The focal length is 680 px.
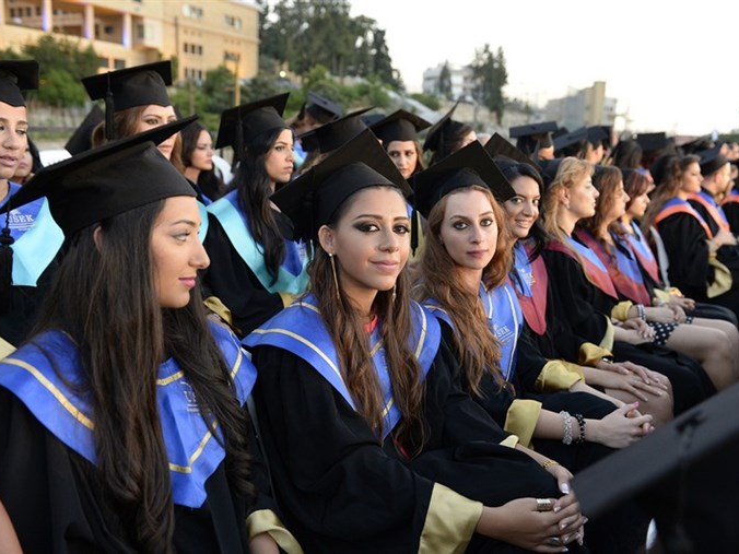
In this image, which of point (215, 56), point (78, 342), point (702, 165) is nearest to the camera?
point (78, 342)

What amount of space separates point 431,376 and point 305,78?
58456 mm

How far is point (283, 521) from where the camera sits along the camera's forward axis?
7.00 ft

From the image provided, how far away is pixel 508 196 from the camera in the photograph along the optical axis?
11.0 ft

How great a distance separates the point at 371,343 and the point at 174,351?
73cm

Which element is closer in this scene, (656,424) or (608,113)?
(656,424)

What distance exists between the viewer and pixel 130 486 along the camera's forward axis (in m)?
1.70

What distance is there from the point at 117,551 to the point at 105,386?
41 centimetres

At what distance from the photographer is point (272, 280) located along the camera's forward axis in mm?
4039

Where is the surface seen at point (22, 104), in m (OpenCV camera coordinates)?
(-1.56, -0.78, 3.09)

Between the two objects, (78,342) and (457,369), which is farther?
(457,369)

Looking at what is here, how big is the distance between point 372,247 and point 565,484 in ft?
3.47

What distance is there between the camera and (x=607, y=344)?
4.02 metres

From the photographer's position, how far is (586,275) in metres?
4.25

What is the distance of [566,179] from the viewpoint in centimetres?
427

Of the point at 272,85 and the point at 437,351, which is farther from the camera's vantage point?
the point at 272,85

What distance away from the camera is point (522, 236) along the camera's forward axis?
374 cm

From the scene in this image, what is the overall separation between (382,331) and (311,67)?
220 ft

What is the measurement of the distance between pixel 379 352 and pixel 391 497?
1.84 feet

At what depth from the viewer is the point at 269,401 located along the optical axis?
224 cm

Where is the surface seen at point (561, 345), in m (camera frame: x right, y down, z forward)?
(1.11, 0.40, 3.90)

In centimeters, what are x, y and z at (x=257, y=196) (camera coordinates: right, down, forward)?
(-68, -49, 415)

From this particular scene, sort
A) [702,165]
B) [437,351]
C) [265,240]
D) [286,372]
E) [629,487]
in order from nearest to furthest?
[629,487]
[286,372]
[437,351]
[265,240]
[702,165]
